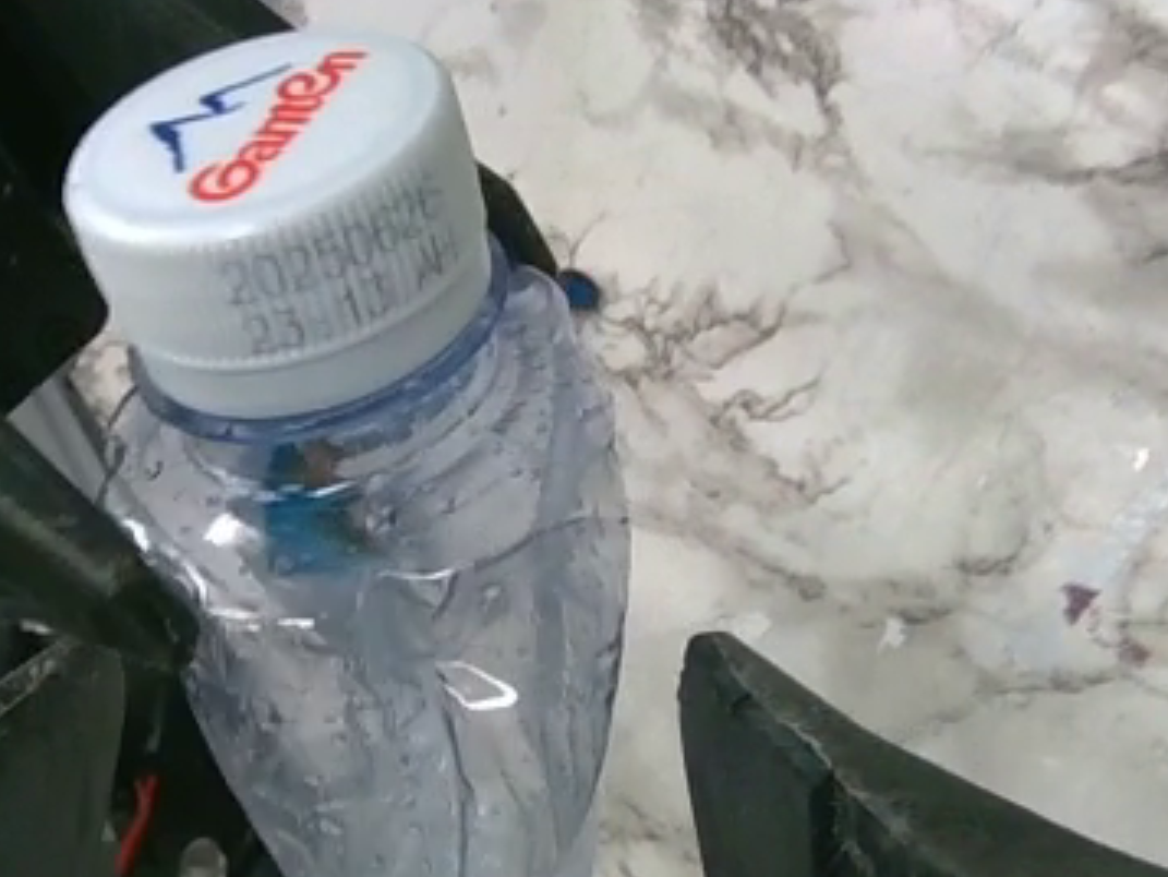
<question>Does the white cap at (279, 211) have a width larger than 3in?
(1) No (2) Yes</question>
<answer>1</answer>
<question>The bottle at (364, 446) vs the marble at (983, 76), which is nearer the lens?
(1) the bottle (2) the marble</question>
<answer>1</answer>
